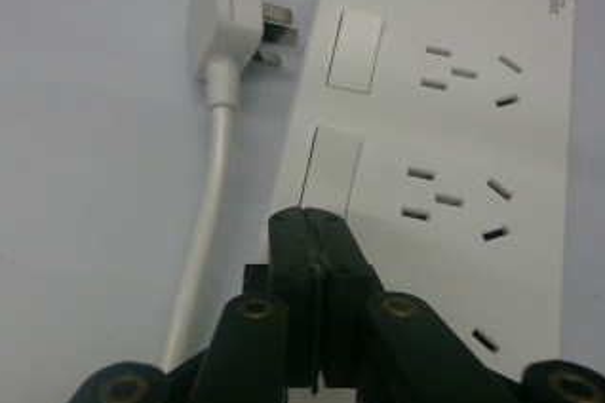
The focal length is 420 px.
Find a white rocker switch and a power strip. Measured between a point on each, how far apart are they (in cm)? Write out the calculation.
White rocker switch: pixel (330, 172), depth ≈ 12.3 cm
Power strip: pixel (442, 162), depth ≈ 12.4 cm
Difference in the image plane ≈ 3.4 cm
Depth difference = 12.4 - 12.3 = 0.1 cm
Total distance = √(difference in the image plane² + depth difference²) = √(3.4² + 0.1²) = 3.4 cm
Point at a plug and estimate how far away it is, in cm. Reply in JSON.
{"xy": [231, 21], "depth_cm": 12.9}
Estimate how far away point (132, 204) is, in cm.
14.8
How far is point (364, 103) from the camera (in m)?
0.130
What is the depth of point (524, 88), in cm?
13.2
